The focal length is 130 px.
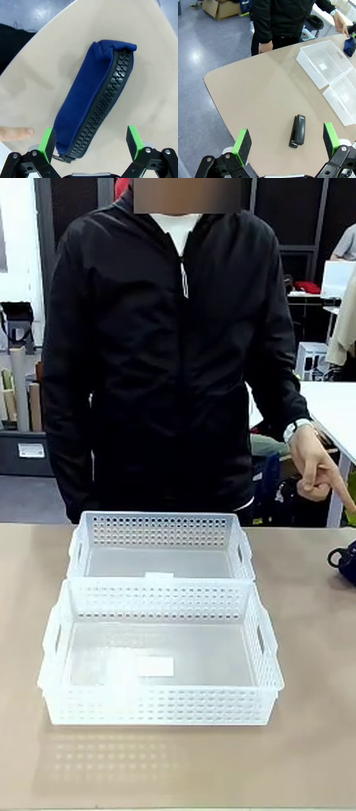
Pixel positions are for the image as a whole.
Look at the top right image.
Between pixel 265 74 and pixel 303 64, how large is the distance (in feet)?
0.64

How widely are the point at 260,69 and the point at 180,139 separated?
1096 millimetres

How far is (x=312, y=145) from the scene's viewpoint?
464mm

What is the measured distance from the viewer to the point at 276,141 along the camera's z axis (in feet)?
1.44

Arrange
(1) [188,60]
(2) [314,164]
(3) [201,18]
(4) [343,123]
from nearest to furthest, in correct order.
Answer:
1. (2) [314,164]
2. (4) [343,123]
3. (1) [188,60]
4. (3) [201,18]

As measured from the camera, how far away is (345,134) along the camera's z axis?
20.56 inches

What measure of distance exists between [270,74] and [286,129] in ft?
0.79

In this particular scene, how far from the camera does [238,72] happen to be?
1.737 feet

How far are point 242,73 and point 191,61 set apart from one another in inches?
51.22

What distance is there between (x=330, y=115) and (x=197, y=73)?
1.45 m

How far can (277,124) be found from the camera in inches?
18.54

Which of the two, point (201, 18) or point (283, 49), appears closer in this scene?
point (283, 49)

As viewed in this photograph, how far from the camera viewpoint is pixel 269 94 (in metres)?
0.52

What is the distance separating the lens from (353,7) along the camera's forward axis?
2.29 metres

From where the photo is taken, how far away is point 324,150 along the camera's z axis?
0.46 m

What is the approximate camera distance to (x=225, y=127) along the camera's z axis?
123.1 cm

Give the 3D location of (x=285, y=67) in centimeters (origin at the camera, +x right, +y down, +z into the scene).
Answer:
(8.5, -9.8, 60.7)

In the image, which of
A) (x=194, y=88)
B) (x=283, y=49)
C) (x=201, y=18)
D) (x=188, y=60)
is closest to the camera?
(x=283, y=49)

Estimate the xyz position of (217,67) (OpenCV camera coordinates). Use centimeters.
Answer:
(-60.5, -26.7, 154.1)

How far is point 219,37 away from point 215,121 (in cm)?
120.6

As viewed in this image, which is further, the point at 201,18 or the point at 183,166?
the point at 201,18

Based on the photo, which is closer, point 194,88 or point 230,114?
point 230,114

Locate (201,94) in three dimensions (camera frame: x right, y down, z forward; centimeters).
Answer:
(-69.8, 5.9, 132.0)
